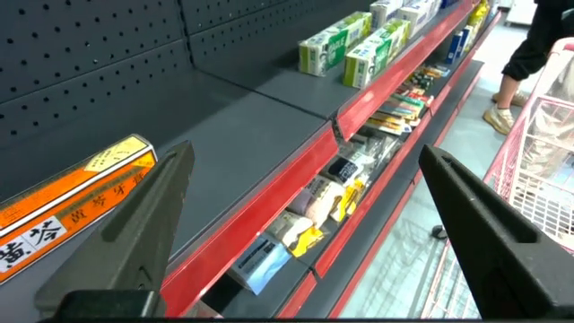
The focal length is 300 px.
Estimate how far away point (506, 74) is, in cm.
186.0
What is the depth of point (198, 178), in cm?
33.7
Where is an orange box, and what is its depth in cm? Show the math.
Position in the image: (45, 215)
Edges: (51, 178), (84, 227)
Size in the image = √((84 − 51)² + (227 − 178)²) = 59 px
Physical size ≈ 5.5 cm
Depth = focal length × physical size ÷ size in the image = 300 × 5.5 ÷ 59 = 28.0 cm
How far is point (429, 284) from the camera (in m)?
1.209
